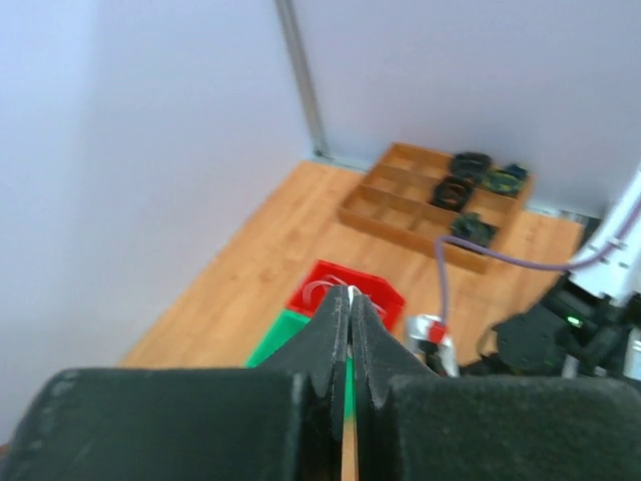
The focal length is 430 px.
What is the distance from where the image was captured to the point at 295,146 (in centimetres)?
115.7

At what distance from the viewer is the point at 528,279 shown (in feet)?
2.58

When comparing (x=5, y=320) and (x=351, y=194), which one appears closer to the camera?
(x=5, y=320)

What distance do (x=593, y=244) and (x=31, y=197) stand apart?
75.2 cm

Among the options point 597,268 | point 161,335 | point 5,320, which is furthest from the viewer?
point 161,335

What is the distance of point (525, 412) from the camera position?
32mm

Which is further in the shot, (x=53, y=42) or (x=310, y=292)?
(x=310, y=292)

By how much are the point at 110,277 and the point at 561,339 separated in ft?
2.40

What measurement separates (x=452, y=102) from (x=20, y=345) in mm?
904

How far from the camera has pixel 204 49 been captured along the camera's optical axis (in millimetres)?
837

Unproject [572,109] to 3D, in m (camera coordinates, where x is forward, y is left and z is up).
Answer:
(0.783, -0.478, 0.248)

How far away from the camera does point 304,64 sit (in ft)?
3.44

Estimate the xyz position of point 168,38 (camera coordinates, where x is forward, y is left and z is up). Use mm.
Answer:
(770, 262, 350)

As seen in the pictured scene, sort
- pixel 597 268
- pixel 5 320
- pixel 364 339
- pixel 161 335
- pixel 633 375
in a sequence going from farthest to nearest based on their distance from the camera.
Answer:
1. pixel 161 335
2. pixel 5 320
3. pixel 633 375
4. pixel 597 268
5. pixel 364 339

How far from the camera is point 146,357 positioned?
0.86 metres

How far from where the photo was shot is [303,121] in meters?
1.16

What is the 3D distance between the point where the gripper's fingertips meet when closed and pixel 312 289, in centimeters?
66.2

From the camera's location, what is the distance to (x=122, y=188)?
2.539 ft

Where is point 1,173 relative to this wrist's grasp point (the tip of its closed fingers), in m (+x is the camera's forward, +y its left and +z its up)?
(0.471, 0.445, 0.111)

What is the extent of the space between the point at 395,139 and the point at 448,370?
2.369 feet

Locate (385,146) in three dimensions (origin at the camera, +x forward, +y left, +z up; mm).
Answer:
(1108, -168, 241)

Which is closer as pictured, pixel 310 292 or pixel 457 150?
pixel 310 292

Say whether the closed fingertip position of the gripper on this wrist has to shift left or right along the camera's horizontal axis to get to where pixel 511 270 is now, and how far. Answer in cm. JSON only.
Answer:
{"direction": "right", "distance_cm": 35.8}

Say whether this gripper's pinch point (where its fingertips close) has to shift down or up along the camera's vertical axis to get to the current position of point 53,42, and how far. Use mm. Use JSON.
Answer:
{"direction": "up", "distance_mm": 297}

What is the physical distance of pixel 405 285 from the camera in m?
0.84

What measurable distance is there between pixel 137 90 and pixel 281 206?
42.6cm

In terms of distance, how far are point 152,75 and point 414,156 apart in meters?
0.60
